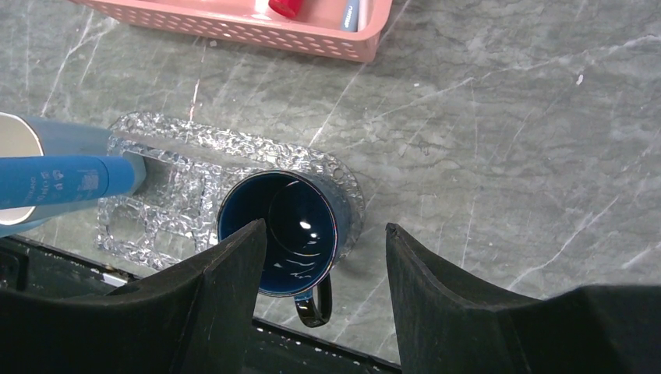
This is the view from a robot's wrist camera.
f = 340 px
Q: dist the spot at pixel column 191, row 266 to the spot at pixel column 132, row 97?
A: 554 millimetres B: 336 millimetres
A: B: 336 millimetres
Q: Q: distance between the spot at pixel column 44, row 237 and the spot at pixel column 61, row 44?
A: 131 millimetres B: 47 millimetres C: 78 millimetres D: 219 millimetres
A: D: 219 millimetres
Q: From where this photo was taken, how far away is the spot at pixel column 44, row 237?
A: 206 millimetres B: 387 millimetres C: 59 millimetres D: 110 millimetres
A: B: 387 millimetres
Q: Which one is less deep in the scene, the spot at pixel column 61, row 44 or the spot at pixel column 197, row 297?
A: the spot at pixel column 197, row 297 B: the spot at pixel column 61, row 44
A: A: the spot at pixel column 197, row 297
Q: Please identify which of the spot at pixel column 574, row 97 and the spot at pixel column 132, row 97 is nearest the camera.
A: the spot at pixel column 574, row 97 B: the spot at pixel column 132, row 97
A: A: the spot at pixel column 574, row 97
Q: Report the depth value at the spot at pixel column 277, row 152.
A: 324 millimetres B: 669 millimetres
A: A: 324 millimetres
